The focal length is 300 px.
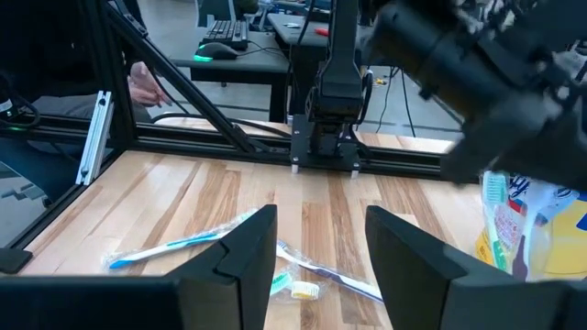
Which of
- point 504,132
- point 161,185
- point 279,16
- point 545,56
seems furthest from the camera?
point 279,16

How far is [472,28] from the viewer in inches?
7.46

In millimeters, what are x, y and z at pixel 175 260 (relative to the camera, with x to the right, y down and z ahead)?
(-137, 111, 345)

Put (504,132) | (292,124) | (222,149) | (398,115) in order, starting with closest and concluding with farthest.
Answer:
(504,132) < (222,149) < (292,124) < (398,115)

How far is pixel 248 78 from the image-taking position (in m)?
0.877

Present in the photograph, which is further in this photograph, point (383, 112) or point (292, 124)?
point (383, 112)

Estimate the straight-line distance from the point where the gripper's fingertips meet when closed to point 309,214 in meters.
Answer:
0.333

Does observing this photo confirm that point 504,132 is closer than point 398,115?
Yes

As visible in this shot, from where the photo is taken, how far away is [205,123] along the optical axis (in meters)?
0.646

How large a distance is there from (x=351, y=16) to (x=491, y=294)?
1.504ft

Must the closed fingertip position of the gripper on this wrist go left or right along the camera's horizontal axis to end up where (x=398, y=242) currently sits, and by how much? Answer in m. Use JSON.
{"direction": "right", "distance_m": 0.017}

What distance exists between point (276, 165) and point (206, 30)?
0.819m

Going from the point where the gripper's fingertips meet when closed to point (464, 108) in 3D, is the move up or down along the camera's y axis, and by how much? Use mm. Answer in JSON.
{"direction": "up", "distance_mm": 58}

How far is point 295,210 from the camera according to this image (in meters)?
0.441

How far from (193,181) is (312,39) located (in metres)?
0.605

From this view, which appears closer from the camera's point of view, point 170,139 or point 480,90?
point 480,90

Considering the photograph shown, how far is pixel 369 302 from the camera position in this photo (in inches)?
12.74

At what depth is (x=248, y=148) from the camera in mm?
529

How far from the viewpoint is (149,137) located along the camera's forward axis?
1.822 ft

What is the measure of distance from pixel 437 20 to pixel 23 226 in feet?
1.611

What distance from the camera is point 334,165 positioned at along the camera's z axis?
0.521m

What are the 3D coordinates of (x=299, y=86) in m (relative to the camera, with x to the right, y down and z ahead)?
(0.020, -0.242, 0.908)

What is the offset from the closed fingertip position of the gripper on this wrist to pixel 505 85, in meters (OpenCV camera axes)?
(0.122, -0.068, 0.074)

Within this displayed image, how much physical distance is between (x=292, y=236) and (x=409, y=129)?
281.8cm

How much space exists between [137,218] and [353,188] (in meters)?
0.330

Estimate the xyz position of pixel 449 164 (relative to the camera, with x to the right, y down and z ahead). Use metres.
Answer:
(0.092, -0.001, 0.173)

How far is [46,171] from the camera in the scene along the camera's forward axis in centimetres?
98.3
